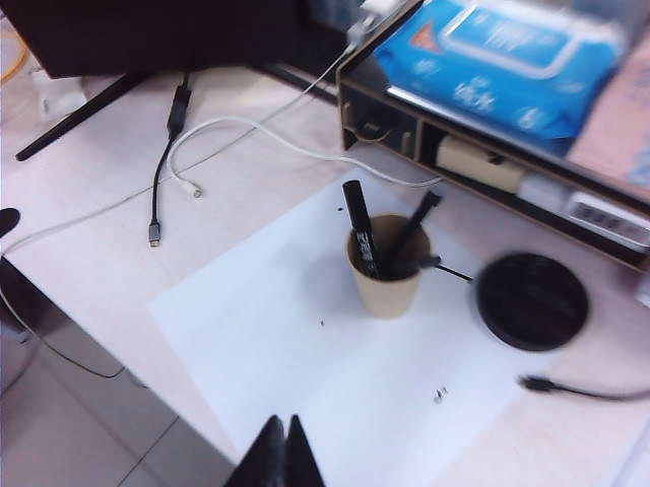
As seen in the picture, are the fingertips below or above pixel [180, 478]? above
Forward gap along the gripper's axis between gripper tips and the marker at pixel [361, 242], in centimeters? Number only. 28.6
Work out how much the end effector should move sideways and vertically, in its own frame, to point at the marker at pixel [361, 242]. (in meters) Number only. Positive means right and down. 0.030, 0.132
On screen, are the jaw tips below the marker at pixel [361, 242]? yes
